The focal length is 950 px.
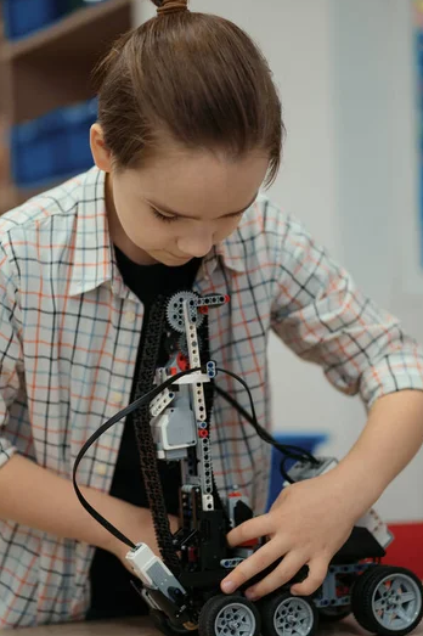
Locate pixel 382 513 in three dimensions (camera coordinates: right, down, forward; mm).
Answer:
(412, 472, 2294)

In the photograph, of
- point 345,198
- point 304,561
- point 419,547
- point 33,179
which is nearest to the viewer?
point 304,561

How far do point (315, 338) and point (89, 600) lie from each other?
42cm

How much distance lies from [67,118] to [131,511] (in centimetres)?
185

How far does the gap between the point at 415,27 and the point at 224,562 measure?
171 centimetres

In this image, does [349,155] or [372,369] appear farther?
[349,155]

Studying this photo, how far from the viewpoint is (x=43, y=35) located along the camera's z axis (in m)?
2.83

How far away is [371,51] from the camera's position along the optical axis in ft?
7.44

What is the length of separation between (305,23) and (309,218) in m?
0.46

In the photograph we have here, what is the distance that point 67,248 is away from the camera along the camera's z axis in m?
1.09

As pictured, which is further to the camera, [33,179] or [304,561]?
[33,179]

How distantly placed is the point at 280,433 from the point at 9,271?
1.31 metres

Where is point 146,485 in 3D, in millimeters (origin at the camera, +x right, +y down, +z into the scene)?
(-66, 170, 965)

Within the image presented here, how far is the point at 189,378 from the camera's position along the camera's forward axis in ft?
3.00

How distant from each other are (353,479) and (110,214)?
42 cm

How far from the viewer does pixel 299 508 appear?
3.11 feet

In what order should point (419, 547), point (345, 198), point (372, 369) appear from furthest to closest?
point (345, 198) > point (419, 547) > point (372, 369)

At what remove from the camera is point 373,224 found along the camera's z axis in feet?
7.45

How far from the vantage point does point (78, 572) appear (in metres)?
1.12

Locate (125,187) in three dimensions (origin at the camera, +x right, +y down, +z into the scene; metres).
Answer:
(-0.08, -0.13, 0.94)

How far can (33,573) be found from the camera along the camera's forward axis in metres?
1.14

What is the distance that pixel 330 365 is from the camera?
1.19 meters

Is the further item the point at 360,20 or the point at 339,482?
the point at 360,20
